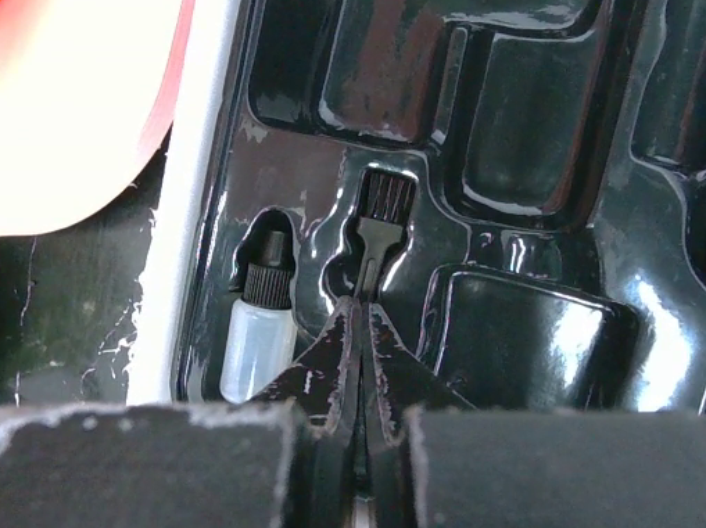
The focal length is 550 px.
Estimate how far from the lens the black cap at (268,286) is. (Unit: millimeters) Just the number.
159
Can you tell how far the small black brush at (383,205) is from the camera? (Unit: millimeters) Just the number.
147
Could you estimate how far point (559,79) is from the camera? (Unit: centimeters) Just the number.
16.4
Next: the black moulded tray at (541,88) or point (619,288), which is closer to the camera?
point (619,288)
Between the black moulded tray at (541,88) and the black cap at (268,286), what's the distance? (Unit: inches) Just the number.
4.1
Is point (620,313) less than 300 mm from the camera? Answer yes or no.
Yes.
